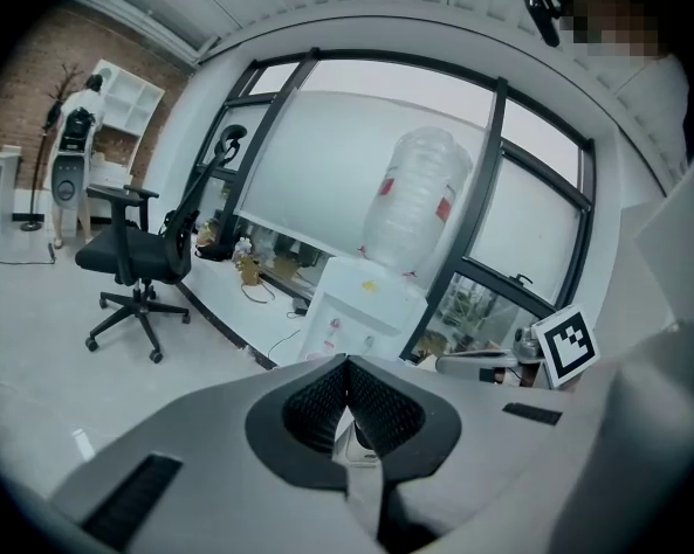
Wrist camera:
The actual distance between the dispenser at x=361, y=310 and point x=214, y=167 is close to 83.1 cm.
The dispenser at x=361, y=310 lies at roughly 48.2 cm from the camera.
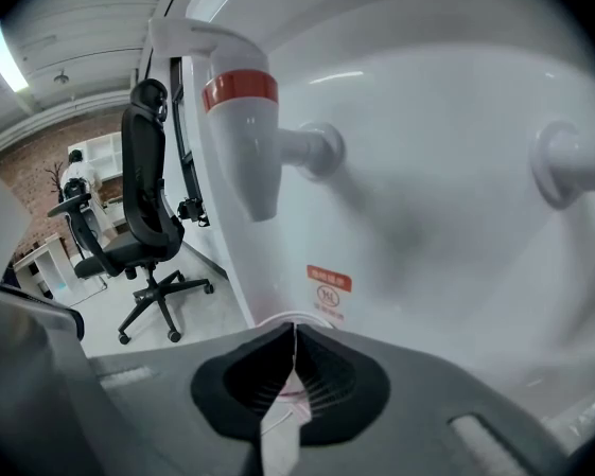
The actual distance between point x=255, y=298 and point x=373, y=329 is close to 10.3 cm.
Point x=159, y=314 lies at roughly 76.7 cm from the camera.
